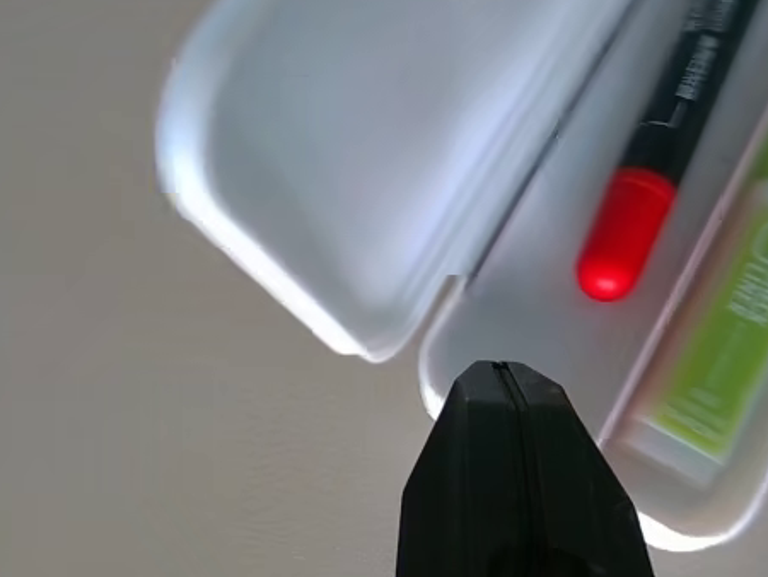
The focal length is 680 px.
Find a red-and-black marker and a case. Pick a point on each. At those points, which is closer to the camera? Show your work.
Red-and-black marker: at (640, 195), depth ≈ 17.2 cm
Case: at (393, 125), depth ≈ 14.3 cm
Comparison: 14.3 < 17.2
Answer: case
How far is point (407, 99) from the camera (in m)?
0.144
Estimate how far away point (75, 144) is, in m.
0.205
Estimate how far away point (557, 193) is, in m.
0.183
